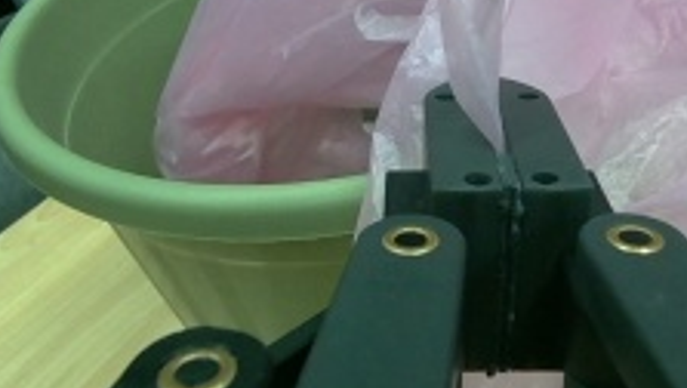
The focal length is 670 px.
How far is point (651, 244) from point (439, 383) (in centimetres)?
3.3

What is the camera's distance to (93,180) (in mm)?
161

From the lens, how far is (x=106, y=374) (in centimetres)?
36.8

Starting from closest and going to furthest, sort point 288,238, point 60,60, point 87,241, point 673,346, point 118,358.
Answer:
point 673,346
point 288,238
point 60,60
point 118,358
point 87,241

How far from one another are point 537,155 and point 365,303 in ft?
0.12

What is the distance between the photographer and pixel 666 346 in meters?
0.06

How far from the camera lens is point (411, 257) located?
7.4cm

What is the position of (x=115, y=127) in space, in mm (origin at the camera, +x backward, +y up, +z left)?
(-266, 26, 86)

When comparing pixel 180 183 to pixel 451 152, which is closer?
pixel 451 152

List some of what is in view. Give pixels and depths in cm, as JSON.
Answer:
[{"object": "bucket", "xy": [84, 112], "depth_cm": 24.7}]

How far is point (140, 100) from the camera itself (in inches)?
11.07

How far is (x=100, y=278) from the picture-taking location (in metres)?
0.42

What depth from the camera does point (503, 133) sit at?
9.5 centimetres

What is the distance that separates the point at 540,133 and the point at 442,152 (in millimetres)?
15

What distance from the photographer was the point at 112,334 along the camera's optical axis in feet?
1.27

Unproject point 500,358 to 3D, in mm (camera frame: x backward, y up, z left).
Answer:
(-90, -22, -21)

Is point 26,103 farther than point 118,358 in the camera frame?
No

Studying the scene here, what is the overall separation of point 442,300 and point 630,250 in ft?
0.07
